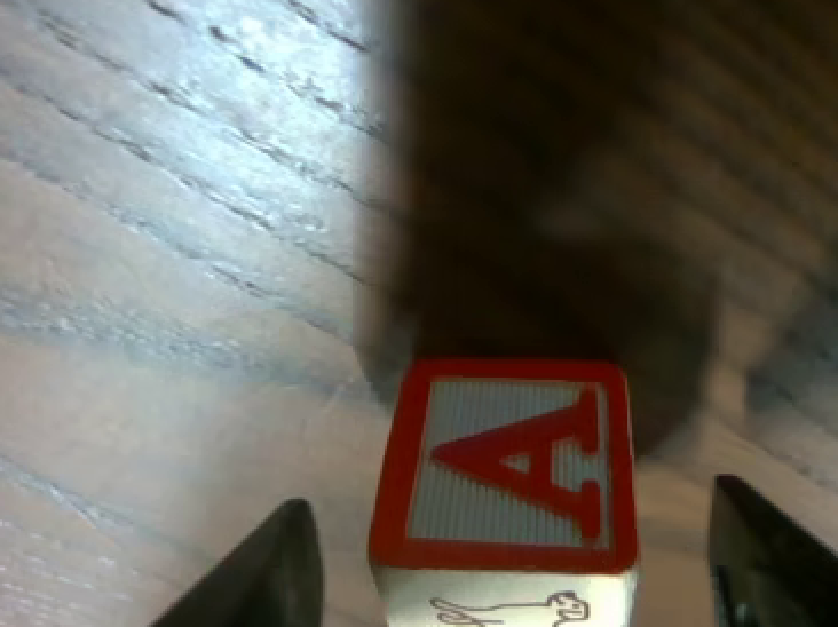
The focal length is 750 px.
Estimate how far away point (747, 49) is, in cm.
6.9
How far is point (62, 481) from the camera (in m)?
0.129
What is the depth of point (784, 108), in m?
0.073
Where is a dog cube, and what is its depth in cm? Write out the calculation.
Location: (502, 548)
Edge pixels: (374, 520), (633, 520)
Span in the image = 633 - 374 = 259 px
Actual span: about 2.8 cm
Depth = focal length * actual span / span in the image = 750 * 2.8 / 259 = 8.1 cm
